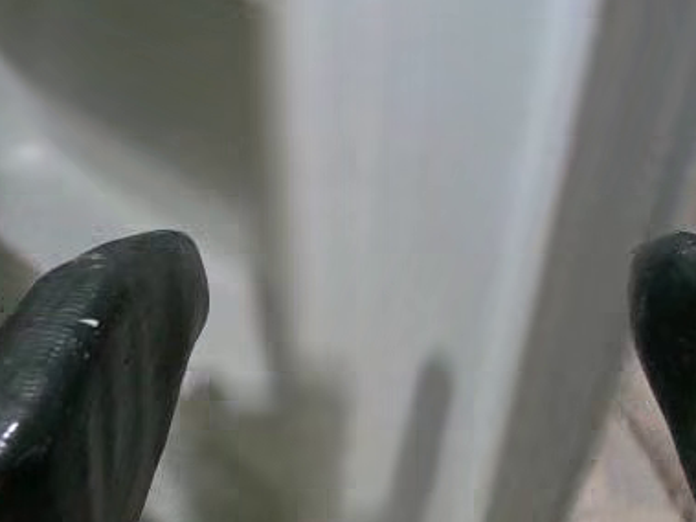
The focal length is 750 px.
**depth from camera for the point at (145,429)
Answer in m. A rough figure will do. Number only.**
0.09

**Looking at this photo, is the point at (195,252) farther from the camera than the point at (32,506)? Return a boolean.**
true

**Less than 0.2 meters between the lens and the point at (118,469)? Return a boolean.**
true

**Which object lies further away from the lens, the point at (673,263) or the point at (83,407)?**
point at (673,263)

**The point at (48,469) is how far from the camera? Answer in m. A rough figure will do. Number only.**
0.06

